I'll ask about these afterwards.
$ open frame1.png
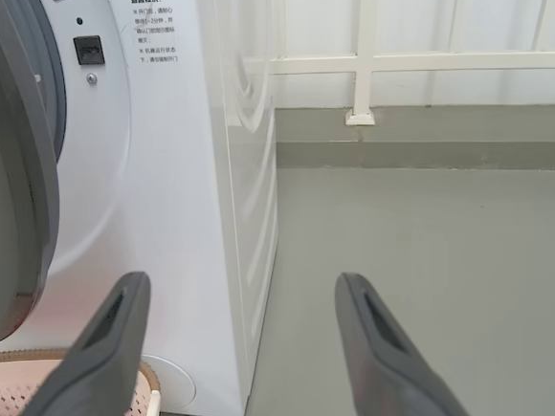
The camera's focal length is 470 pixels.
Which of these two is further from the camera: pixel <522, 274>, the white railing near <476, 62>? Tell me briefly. Looks like the white railing near <476, 62>.
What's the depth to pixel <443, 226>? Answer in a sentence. Its depth is about 101.3 cm.
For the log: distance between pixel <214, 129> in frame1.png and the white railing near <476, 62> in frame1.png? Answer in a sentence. That's roughly 105.9 cm.
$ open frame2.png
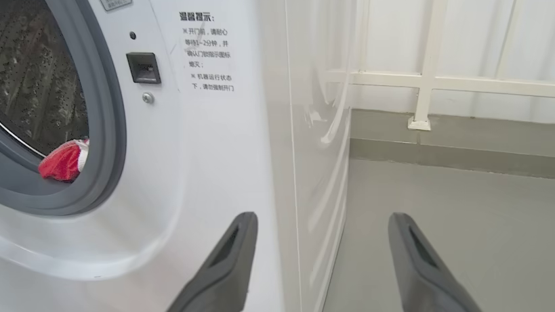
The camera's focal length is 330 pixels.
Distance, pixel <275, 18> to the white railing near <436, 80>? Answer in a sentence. It's about 98.1 cm.
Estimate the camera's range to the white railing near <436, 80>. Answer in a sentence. I'd estimate 105.1 cm.
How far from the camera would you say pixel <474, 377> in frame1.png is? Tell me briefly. Approximately 66.3 cm.
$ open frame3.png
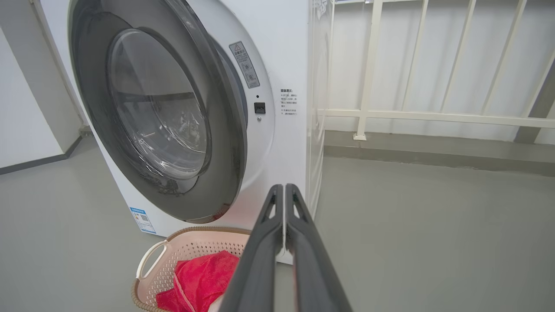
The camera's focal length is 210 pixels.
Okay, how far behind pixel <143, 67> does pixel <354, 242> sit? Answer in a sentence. My estimate is 24.8 cm.
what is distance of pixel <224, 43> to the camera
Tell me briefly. 38.4 cm.
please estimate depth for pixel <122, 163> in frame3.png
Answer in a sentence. It's roughly 55.2 cm from the lens.
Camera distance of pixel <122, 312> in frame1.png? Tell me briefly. Roughly 8.6 cm.
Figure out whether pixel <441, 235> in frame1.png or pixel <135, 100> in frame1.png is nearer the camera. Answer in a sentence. Pretty sure it's pixel <135, 100> in frame1.png.
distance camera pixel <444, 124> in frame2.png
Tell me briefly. Around 113.6 cm.
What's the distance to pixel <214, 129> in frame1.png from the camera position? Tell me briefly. About 39.0 cm from the camera.
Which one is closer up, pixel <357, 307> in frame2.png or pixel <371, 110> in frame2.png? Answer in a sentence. Pixel <357, 307> in frame2.png is the nearer one.
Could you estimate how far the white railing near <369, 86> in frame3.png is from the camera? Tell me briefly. Roughly 115.1 cm.
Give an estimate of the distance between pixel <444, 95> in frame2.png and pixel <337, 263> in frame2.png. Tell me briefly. Roughly 81.1 cm in a straight line.
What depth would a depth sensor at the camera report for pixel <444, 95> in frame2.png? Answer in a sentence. The depth is 116.7 cm.
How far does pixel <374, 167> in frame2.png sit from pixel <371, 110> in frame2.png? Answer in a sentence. My estimate is 29.9 cm.
